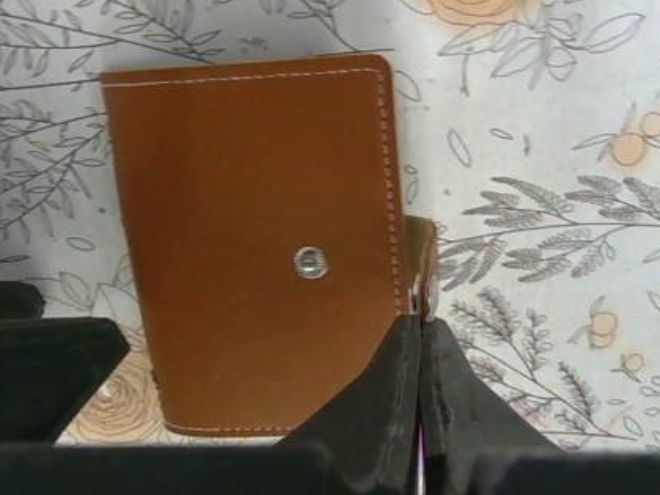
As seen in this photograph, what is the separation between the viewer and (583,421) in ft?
0.77

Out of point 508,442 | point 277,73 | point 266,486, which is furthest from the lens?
point 277,73

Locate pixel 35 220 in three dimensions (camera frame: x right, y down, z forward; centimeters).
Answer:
(-8.3, -0.8, 20.6)

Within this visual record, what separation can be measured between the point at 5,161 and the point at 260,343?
0.09m

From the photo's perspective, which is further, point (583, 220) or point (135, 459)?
point (583, 220)

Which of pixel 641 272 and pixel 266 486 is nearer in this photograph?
pixel 266 486

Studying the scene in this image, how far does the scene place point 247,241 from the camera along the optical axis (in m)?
0.18

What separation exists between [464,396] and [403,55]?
127mm

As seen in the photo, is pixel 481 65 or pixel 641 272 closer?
pixel 481 65

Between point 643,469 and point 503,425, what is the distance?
56 mm

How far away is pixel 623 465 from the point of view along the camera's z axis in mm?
32

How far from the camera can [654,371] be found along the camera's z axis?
23.0cm

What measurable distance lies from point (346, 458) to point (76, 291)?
0.16 m

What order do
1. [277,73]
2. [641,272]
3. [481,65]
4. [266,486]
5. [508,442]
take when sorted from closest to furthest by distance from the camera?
1. [266,486]
2. [508,442]
3. [277,73]
4. [481,65]
5. [641,272]

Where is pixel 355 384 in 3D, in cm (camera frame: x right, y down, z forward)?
(0.4, 2.1, 10.5)

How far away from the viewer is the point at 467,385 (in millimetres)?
101

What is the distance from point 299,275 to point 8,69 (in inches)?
3.77

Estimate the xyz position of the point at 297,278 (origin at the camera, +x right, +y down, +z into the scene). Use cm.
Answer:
(-0.8, 0.8, 18.3)

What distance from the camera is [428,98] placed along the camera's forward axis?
20.1cm

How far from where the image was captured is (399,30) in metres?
0.20

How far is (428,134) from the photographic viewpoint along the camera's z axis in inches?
8.02

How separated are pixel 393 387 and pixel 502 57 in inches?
5.13

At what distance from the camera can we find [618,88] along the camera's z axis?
0.20 meters
